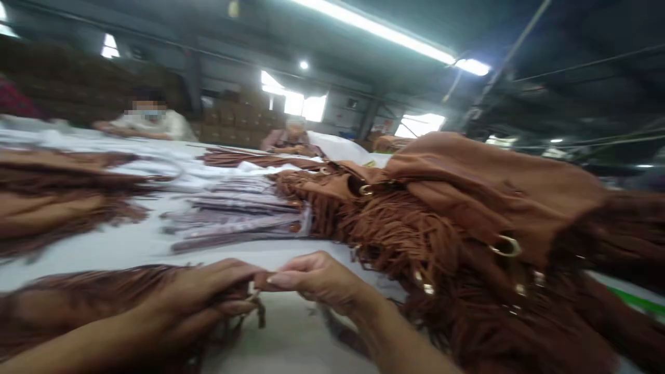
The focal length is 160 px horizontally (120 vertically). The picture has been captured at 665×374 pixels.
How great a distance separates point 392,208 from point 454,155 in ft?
0.663

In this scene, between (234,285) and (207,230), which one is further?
(207,230)

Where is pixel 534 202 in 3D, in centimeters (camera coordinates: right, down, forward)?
(33.3, 3.2, 26.1)

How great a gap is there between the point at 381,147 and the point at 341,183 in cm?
118.3

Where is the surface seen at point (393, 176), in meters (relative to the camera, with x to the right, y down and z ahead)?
(0.146, -0.031, 0.348)

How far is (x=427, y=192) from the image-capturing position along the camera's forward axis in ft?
1.039

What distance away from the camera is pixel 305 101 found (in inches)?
316.05

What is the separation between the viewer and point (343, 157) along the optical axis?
37.68 inches

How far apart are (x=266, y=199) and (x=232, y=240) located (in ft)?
0.486

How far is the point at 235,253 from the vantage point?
1.108 feet

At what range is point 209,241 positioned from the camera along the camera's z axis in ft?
1.143

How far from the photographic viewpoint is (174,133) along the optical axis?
4.268ft

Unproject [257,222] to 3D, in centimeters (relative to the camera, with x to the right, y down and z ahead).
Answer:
(-16.0, 11.3, 39.3)

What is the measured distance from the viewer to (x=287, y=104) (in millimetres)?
7702

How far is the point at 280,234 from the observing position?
39.8 cm

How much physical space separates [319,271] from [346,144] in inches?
32.33

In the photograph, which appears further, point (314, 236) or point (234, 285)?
point (314, 236)

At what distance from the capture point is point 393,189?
15.48 inches

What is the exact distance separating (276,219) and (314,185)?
148mm

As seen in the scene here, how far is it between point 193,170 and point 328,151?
0.651 metres
